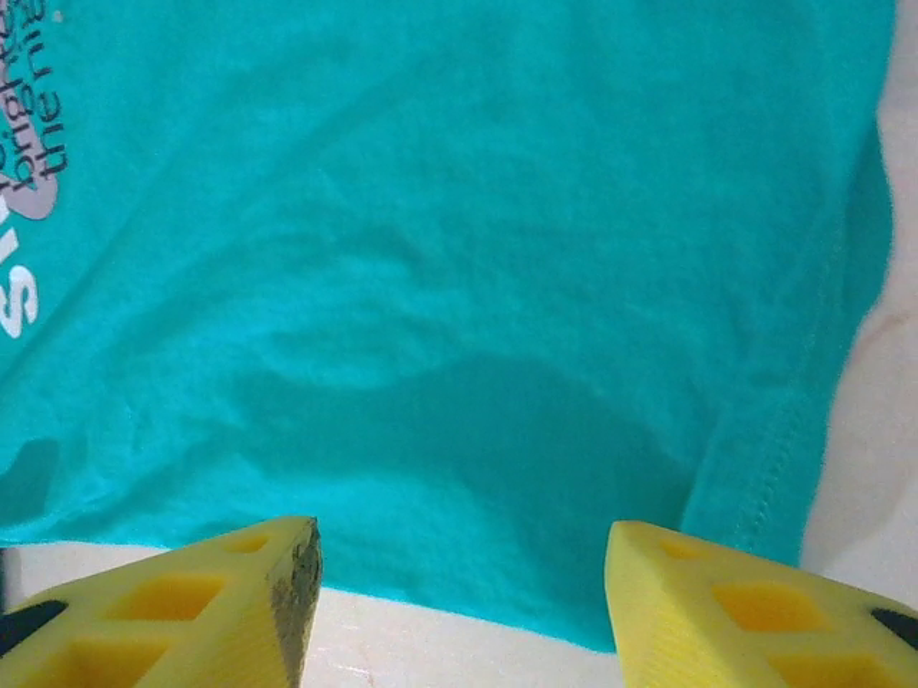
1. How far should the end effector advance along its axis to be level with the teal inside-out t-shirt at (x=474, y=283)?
About 9.0 cm.
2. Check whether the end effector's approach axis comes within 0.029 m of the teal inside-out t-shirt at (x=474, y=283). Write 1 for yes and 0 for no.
1
